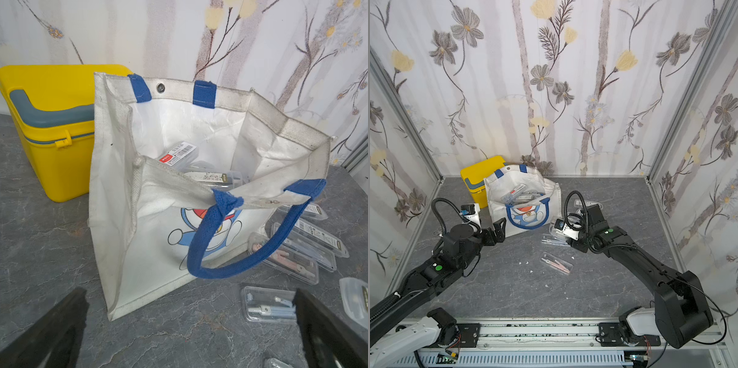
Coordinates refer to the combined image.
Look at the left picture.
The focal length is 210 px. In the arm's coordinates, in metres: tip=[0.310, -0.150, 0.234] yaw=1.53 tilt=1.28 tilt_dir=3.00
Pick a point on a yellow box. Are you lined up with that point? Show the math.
Yellow box: at (50, 143)
Spot straight below the gripper: (135, 363)
Gap right in the image ≈ -0.157 m
Gap up in the image ≈ 0.186 m
Image right, in the arm's axes = (cos(yaw), sin(yaw)) = (cos(1.53), sin(1.53)) = (0.041, 0.999)
Image up, in the arm's axes = (-sin(yaw), cos(yaw)) = (-0.999, 0.041)
Move = gap right × image right + gap up × image up = -0.157 × (0.041, 0.999) + 0.186 × (-0.999, 0.041) = (-0.192, -0.149) m
New position = tip + move = (0.310, -0.150) + (-0.192, -0.149) = (0.118, -0.299) m
Distance to move = √((-0.192)² + (-0.149)²) = 0.243 m
Lined up (within 0.02 m)? 0.243 ≥ 0.02, so no
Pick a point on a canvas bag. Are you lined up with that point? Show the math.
Canvas bag: at (152, 255)
Spot straight below the gripper: (135, 363)
Gap right in the image ≈ -0.004 m
Gap up in the image ≈ 0.089 m
Image right, in the arm's axes = (cos(yaw), sin(yaw)) = (cos(1.53), sin(1.53)) = (0.041, 0.999)
Image up, in the arm's axes = (-sin(yaw), cos(yaw)) = (-0.999, 0.041)
Move = gap right × image right + gap up × image up = -0.004 × (0.041, 0.999) + 0.089 × (-0.999, 0.041) = (-0.089, 0.000) m
New position = tip + move = (0.310, -0.150) + (-0.089, 0.000) = (0.221, -0.150) m
Distance to move = √((-0.089)² + 0.000²) = 0.089 m
Lined up (within 0.02 m)? 0.089 ≥ 0.02, so no
